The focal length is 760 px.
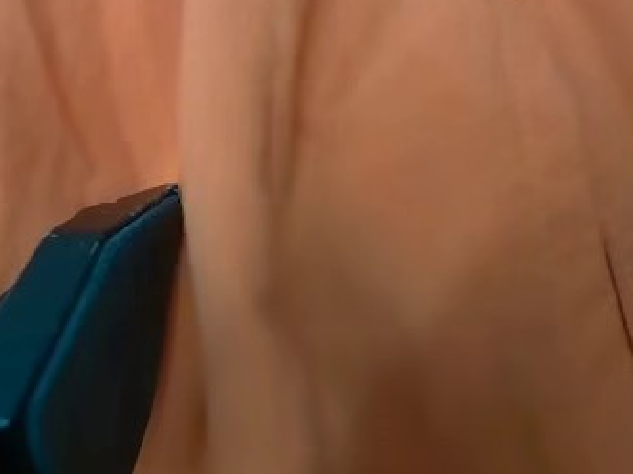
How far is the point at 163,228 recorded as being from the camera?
9.0 centimetres

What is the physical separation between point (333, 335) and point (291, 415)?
1.1 centimetres

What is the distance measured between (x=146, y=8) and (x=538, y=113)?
5.9 cm

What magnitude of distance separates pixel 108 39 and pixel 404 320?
5.8cm

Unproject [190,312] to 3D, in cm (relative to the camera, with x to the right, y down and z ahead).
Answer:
(-1.5, 0.9, 9.4)

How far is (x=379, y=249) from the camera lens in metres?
0.10

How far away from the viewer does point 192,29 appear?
0.10 m

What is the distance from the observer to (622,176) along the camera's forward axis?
9.9 cm

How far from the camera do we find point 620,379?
0.09 metres

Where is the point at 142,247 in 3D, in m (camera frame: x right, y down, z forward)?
(-0.019, 0.001, 0.084)

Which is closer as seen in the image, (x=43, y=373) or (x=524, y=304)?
(x=43, y=373)

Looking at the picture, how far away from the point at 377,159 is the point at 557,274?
0.03 m

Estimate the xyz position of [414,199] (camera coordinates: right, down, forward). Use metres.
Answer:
(0.013, -0.005, 0.100)

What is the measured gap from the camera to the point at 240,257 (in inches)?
3.71

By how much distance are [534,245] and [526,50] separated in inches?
1.12

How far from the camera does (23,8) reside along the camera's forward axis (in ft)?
0.35

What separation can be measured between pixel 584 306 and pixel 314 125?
43mm

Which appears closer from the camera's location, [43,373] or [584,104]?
[43,373]

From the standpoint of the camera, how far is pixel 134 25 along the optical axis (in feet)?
0.36

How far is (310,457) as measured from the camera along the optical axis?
88 millimetres

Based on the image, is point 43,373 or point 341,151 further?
point 341,151
